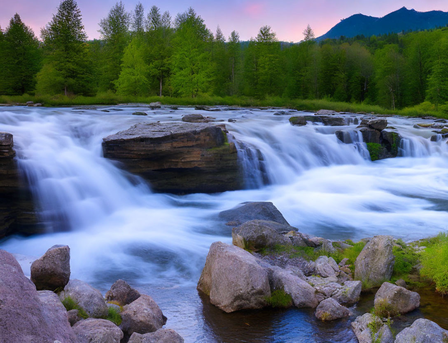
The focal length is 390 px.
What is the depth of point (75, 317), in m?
5.098
